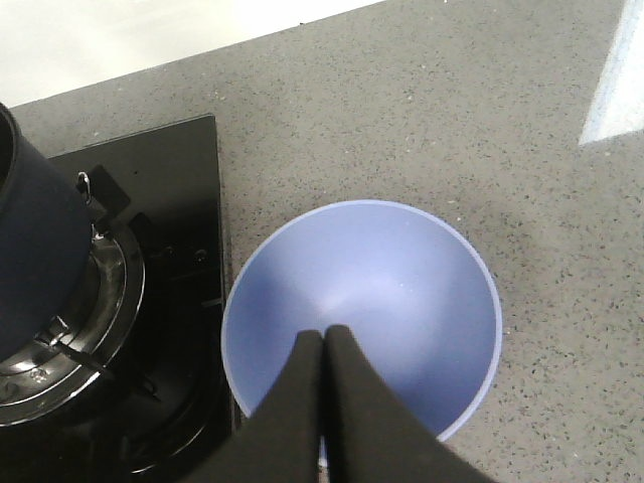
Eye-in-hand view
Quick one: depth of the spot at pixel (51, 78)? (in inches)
Approximately 20.8in.
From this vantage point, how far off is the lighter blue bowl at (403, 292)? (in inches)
Maybe 13.0in.
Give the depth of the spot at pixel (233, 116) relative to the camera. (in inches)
Its depth is about 18.9in.
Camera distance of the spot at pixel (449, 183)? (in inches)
Somewhere near 15.3in.
